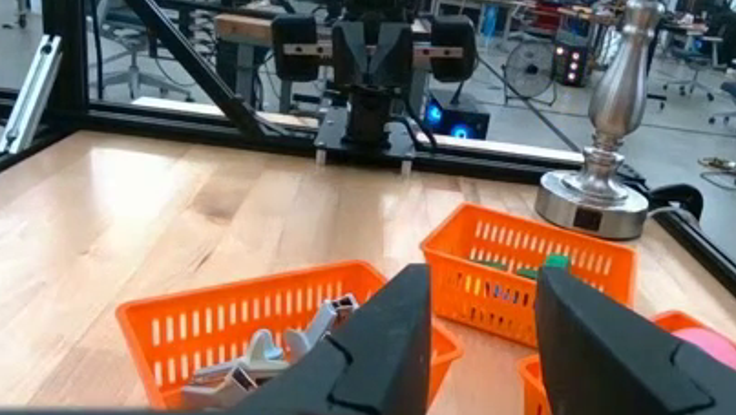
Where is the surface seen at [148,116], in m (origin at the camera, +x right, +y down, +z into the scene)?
(-0.268, -0.114, 0.766)

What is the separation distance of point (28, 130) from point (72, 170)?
3.24 inches

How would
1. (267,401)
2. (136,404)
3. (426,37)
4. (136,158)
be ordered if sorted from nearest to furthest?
(267,401)
(136,404)
(426,37)
(136,158)

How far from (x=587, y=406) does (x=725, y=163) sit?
161.69 inches

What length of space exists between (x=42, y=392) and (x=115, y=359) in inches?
1.59

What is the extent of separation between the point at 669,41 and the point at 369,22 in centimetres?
467.3

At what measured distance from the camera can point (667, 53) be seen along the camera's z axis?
4.45 metres

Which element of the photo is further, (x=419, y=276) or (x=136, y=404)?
(x=136, y=404)

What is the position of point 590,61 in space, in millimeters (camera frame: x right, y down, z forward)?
(1616, -1060, 4119)

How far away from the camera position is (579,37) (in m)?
4.12

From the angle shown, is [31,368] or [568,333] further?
[31,368]

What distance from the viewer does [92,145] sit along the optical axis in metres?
0.70

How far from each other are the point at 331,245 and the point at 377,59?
0.556ft

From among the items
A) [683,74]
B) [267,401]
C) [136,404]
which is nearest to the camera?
[267,401]

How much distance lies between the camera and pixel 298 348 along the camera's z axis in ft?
1.03

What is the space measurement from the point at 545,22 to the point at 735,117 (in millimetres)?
1584

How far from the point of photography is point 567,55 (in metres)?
4.10

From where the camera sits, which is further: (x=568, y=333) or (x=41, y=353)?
(x=41, y=353)

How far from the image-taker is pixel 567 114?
378.2 centimetres

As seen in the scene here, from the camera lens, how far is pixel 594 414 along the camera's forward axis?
0.248 feet

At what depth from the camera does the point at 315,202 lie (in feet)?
2.06

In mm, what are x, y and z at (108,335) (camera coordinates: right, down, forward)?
(-159, 79, 390)

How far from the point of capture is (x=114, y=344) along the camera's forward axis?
38.2 centimetres
